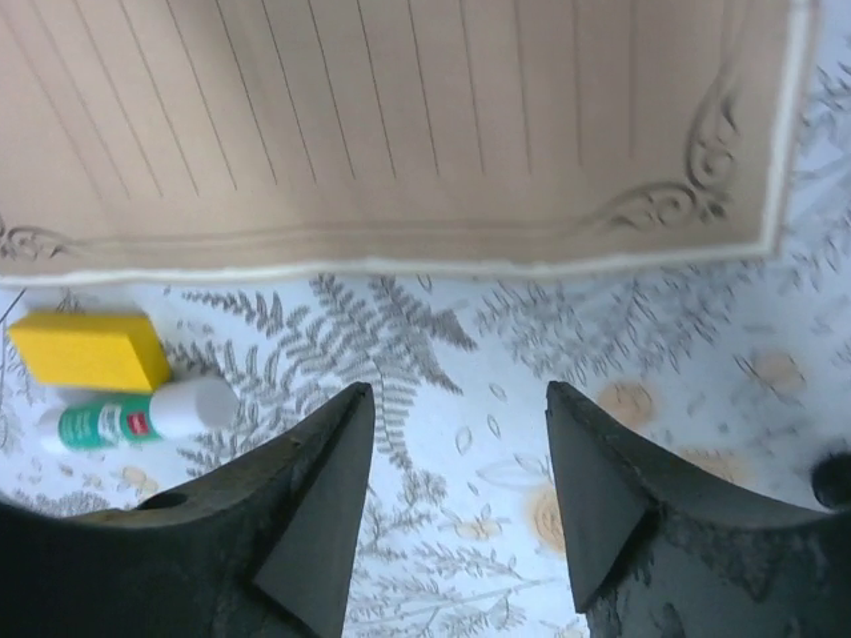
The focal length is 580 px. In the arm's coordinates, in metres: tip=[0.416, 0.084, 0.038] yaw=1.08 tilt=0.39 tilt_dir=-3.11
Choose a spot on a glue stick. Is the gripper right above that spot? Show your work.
Glue stick: pixel (188, 408)
Where the gripper would land: (480, 333)
Error right in the picture ~ -0.097 m
Error up in the picture ~ -0.031 m
Picture right, in the arm's axes = (cos(yaw), sin(yaw)) = (cos(1.08), sin(1.08)) = (0.471, 0.882)
Picture up, in the arm's axes = (-sin(yaw), cos(yaw)) = (-0.882, 0.471)
Move = error right * picture right + error up * picture up = -0.097 * (0.471, 0.882) + (-0.031) * (-0.882, 0.471) = (-0.018, -0.100) m
New position = tip + move = (0.416, 0.084) + (-0.018, -0.100) = (0.398, -0.016) m
Distance to move = sqrt((-0.018)**2 + (-0.100)**2) = 0.102 m
Lined up (within 0.02 m)? 0.102 >= 0.02, so no
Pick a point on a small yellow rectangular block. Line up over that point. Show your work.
Small yellow rectangular block: pixel (85, 350)
Where the gripper would land: (480, 333)
Error right in the picture ~ -0.136 m
Error up in the picture ~ -0.016 m
Picture right, in the arm's axes = (cos(yaw), sin(yaw)) = (cos(1.08), sin(1.08)) = (0.471, 0.882)
Picture up, in the arm's axes = (-sin(yaw), cos(yaw)) = (-0.882, 0.471)
Move = error right * picture right + error up * picture up = -0.136 * (0.471, 0.882) + (-0.016) * (-0.882, 0.471) = (-0.050, -0.127) m
New position = tip + move = (0.416, 0.084) + (-0.050, -0.127) = (0.366, -0.043) m
Distance to move = sqrt((-0.050)**2 + (-0.127)**2) = 0.136 m
Lined up before moving (within 0.02 m)? 0.136 >= 0.02, so no
